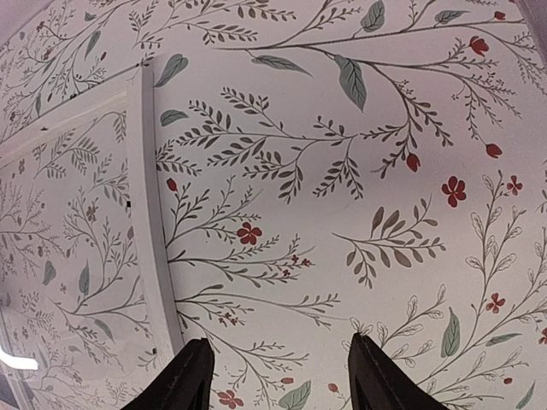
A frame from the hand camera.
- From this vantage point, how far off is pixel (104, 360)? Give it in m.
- approx. 0.206 m
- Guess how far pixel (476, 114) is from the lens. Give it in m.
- approx. 0.146 m
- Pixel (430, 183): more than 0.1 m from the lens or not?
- yes
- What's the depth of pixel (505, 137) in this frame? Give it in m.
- approx. 0.142 m
